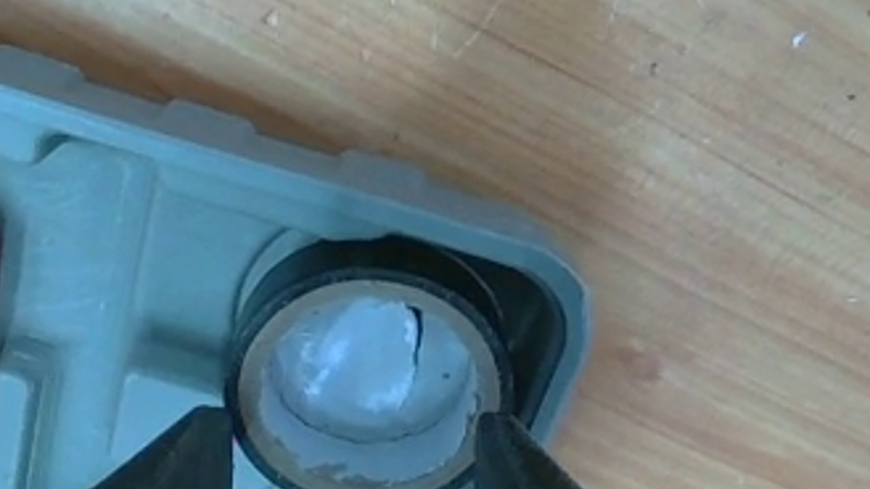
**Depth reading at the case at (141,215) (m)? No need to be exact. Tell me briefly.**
0.16 m.

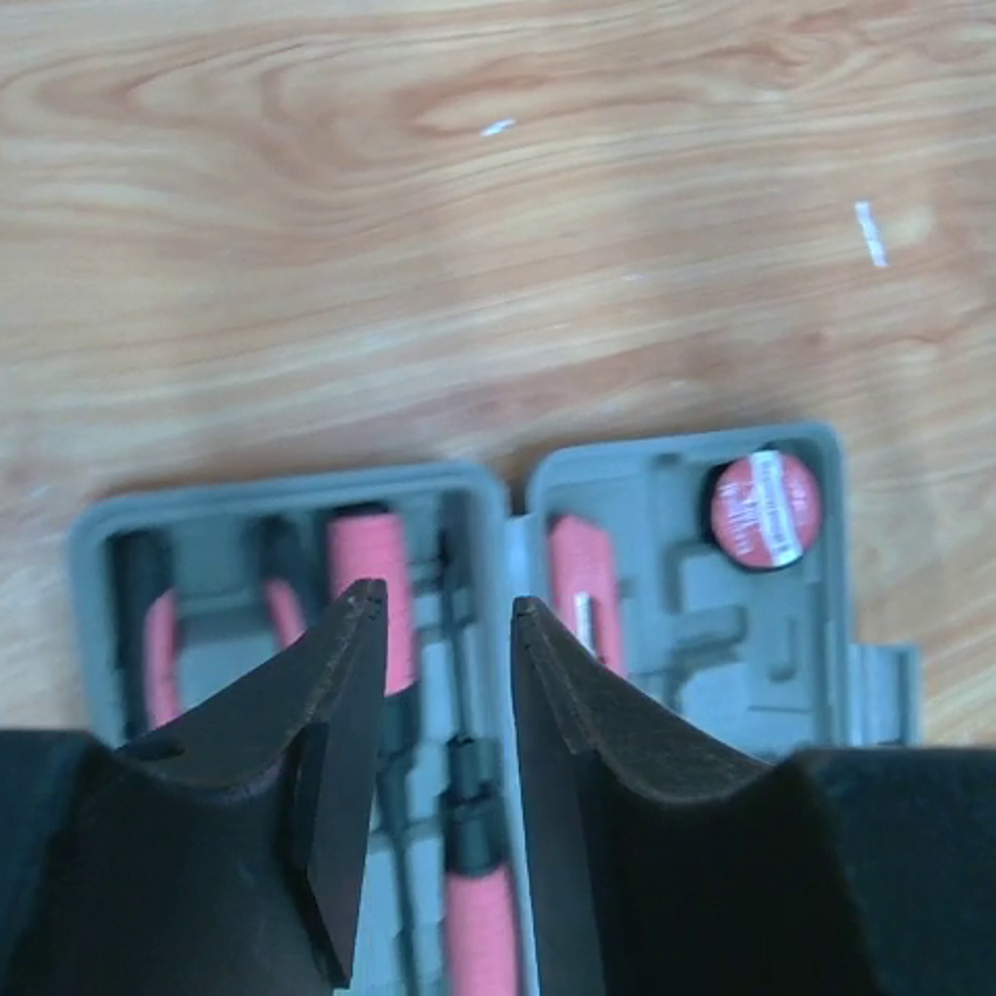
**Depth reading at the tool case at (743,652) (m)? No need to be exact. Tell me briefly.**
0.29 m.

